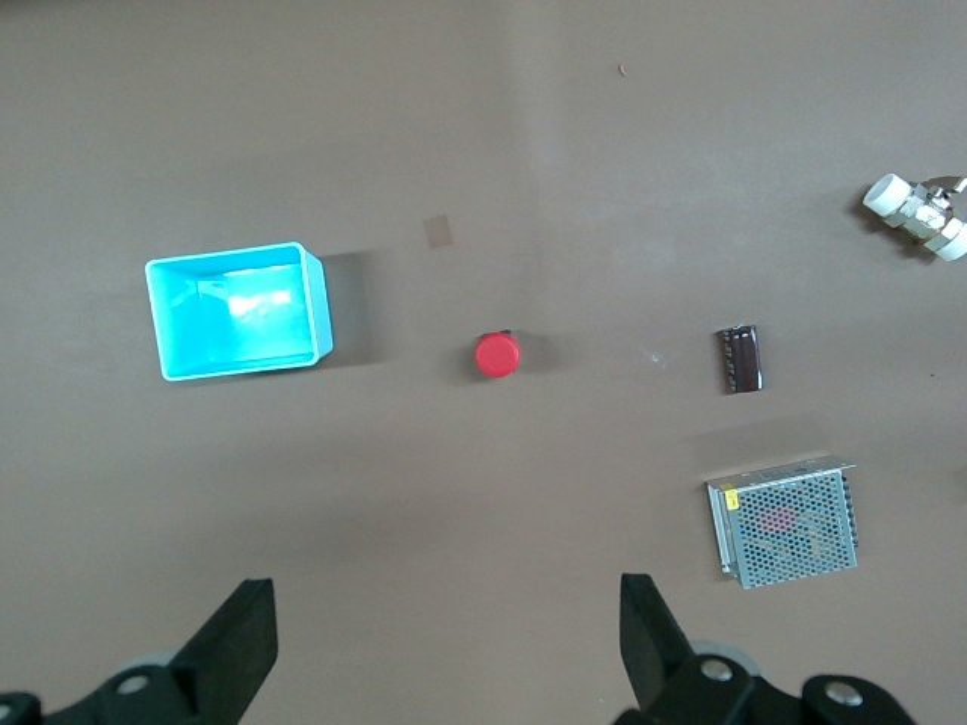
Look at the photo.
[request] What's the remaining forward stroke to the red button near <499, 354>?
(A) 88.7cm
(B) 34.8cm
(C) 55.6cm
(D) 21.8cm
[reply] B
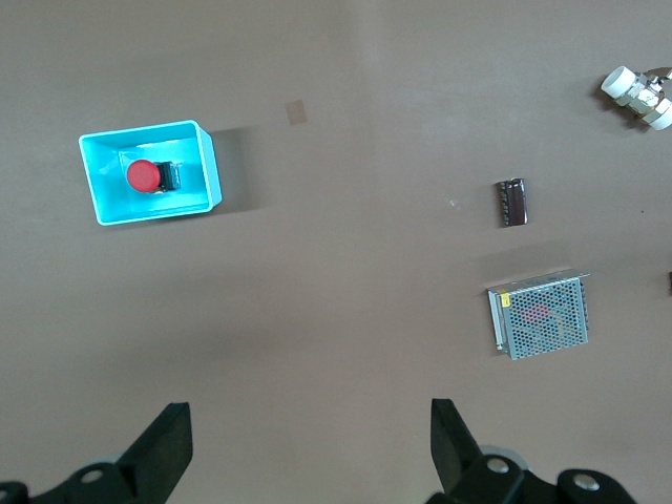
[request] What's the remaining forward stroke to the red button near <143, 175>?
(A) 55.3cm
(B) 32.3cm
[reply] B
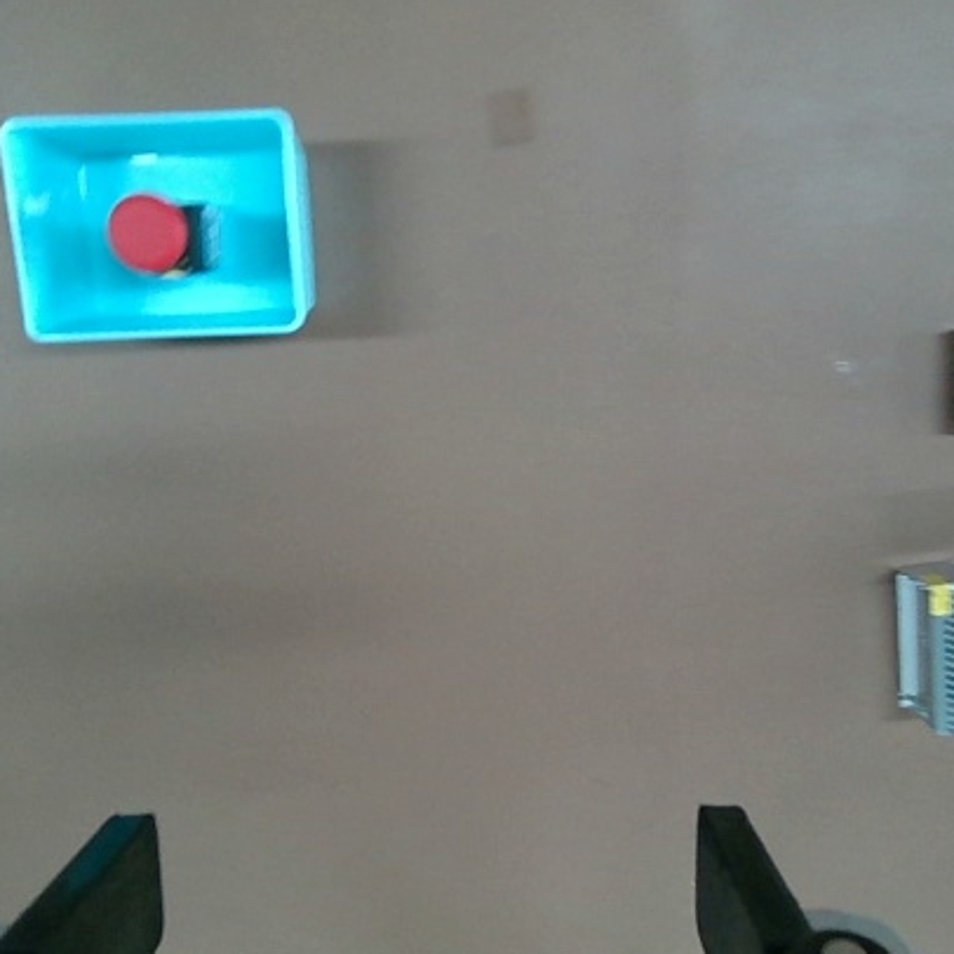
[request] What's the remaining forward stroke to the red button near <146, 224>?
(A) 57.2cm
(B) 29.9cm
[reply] B
